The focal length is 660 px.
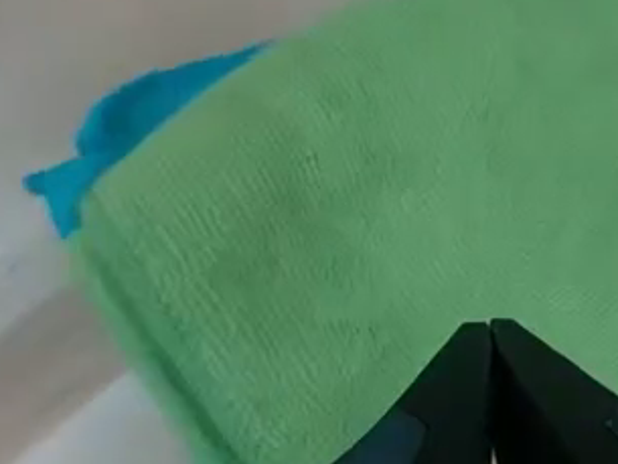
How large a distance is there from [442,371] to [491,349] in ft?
0.04

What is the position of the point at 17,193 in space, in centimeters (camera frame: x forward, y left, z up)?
(19.1, 7.7, 1.0)

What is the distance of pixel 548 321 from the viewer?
0.545 ft

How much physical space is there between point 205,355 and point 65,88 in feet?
0.31

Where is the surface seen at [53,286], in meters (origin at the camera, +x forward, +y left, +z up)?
(0.186, 0.066, -0.014)

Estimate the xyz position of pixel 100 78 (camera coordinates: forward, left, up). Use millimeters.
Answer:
(199, 58, 44)

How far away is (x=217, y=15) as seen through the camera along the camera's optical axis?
205 millimetres

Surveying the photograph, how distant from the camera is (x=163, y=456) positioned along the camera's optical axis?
7.00 inches

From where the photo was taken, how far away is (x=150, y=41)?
7.95 inches

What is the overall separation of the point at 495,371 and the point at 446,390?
0.01 metres

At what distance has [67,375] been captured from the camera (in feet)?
0.59

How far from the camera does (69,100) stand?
197 millimetres

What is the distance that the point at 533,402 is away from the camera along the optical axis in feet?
0.23

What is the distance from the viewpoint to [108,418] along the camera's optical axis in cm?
17.9

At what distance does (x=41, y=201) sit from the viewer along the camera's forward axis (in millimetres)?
190
